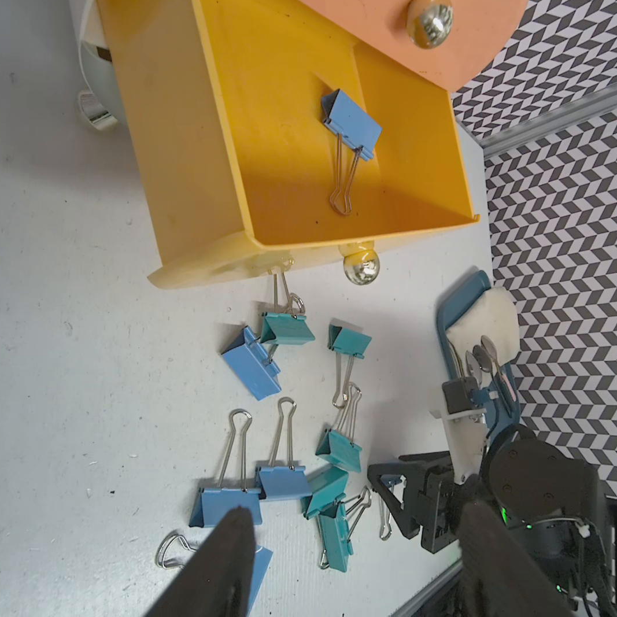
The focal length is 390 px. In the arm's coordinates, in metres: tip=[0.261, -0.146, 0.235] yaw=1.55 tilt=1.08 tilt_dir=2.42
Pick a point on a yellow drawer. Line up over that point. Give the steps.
Yellow drawer: at (231, 61)
Spot straight below the gripper: (60, 453)
Error right in the picture ≈ 0.027 m
Error up in the picture ≈ 0.218 m
Picture right, in the arm's axes = (cos(yaw), sin(yaw)) = (cos(1.55), sin(1.55)) = (0.021, 1.000)
Picture up, in the arm's axes = (-sin(yaw), cos(yaw)) = (-1.000, 0.021)
Move = error right · picture right + error up · picture up = 0.027 · (0.021, 1.000) + 0.218 · (-1.000, 0.021) = (-0.217, 0.032) m
Goal = tip + move = (0.261, -0.146) + (-0.217, 0.032) = (0.044, -0.114) m
Length of the move = √((-0.217)² + 0.032²) = 0.219 m
Lined up before the move (within 0.02 m)? 0.219 ≥ 0.02, so no
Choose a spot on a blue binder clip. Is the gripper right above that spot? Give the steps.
Blue binder clip: at (220, 497)
Spot straight below the gripper: (60, 453)
Error right in the picture ≈ 0.106 m
Error up in the picture ≈ -0.036 m
Picture right, in the arm's axes = (cos(yaw), sin(yaw)) = (cos(1.55), sin(1.55)) = (0.021, 1.000)
Picture up, in the arm's axes = (-sin(yaw), cos(yaw)) = (-1.000, 0.021)
Move = error right · picture right + error up · picture up = 0.106 · (0.021, 1.000) + (-0.036) · (-1.000, 0.021) = (0.038, 0.105) m
Goal = tip + move = (0.261, -0.146) + (0.038, 0.105) = (0.299, -0.041) m
Length of the move = √(0.038² + 0.105²) = 0.112 m
Lined up (within 0.02 m)? 0.112 ≥ 0.02, so no
